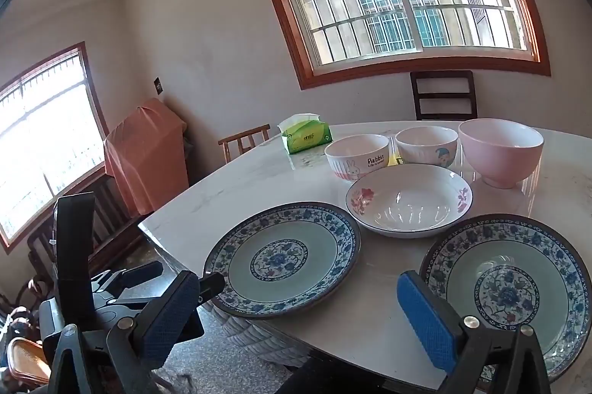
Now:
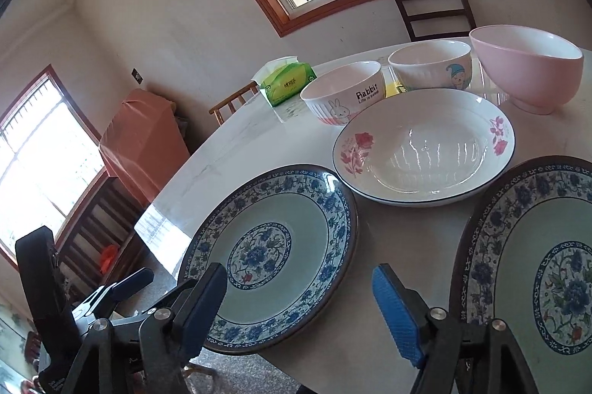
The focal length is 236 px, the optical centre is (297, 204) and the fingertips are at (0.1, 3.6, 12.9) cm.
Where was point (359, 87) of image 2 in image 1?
[370, 155]
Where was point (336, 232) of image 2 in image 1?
[343, 248]
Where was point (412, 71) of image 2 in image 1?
[411, 150]
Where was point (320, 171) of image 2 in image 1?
[334, 209]
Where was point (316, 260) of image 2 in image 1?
[327, 264]
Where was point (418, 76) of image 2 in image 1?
[414, 153]
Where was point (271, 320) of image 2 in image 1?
[292, 299]
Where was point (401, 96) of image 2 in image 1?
[399, 167]
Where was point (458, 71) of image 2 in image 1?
[444, 153]
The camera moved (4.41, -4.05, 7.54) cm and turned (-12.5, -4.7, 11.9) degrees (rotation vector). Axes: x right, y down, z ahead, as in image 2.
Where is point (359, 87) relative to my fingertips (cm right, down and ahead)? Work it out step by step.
Same point in image 1: (370, 155)
Lens distortion: too large to triangulate
Estimated depth ≈ 21.8 cm
Right of the camera ≈ 6.4 cm
Down from the camera ≈ -12.1 cm
From the fingertips = (right, down, depth) − fingertips = (6.4, -12.1, 21.8) − (0.1, 3.6, 12.9) = (6.3, -15.7, 8.9) cm
If I closed now, would that point be between the fingertips? no
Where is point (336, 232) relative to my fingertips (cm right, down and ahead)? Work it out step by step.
Same point in image 1: (343, 248)
Lens distortion: small
Corrected for the turn = (343, 248) rotated by (12.5, 4.7, -11.9) degrees = (366, 184)
Shift in y = 184 − 232 = -48 px
Pixels from centre = 184 − 204 = -20 px
Depth = (focal length × move down − pixels from centre × move ahead) ÷ shift = (236 × (-4.05) − (-20) × 7.54) ÷ (-48) = (-955.8 − (-150.8)) ÷ (-48) = -805 ÷ (-48) = 16.8 cm
Right of the camera = (x − centre x) × depth ÷ focal length = (336 − 297) × 16.8 ÷ 236 = 2.8 cm
Down from the camera = (y − centre y) × depth ÷ focal length = (232 − 204) × 16.8 ÷ 236 = 2.0 cm
From the fingertips = (right, down, depth) − fingertips = (2.8, 2.0, 16.8) − (0.1, 3.6, 12.9) = (2.7, -1.6, 3.9) cm
If I closed now, would that point be between the fingertips? no
